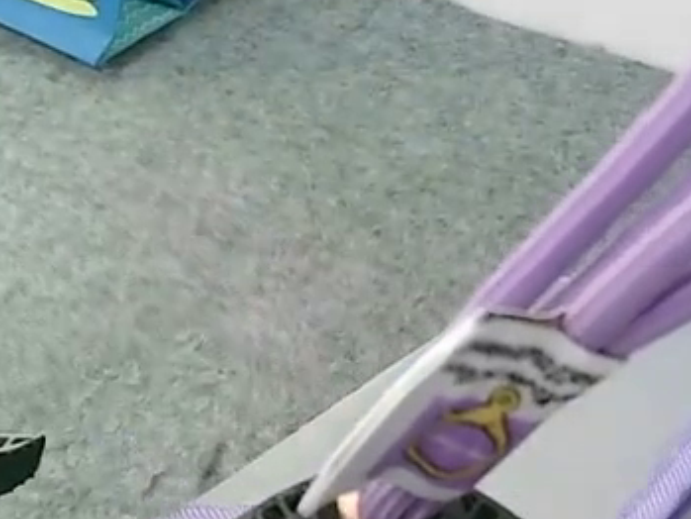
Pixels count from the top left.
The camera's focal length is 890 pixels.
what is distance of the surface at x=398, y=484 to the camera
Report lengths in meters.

0.112

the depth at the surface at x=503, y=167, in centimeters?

45.1

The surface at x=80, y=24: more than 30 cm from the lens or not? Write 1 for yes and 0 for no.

1

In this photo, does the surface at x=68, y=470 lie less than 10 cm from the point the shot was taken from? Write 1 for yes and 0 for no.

0

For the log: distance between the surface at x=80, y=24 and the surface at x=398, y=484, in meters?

0.476

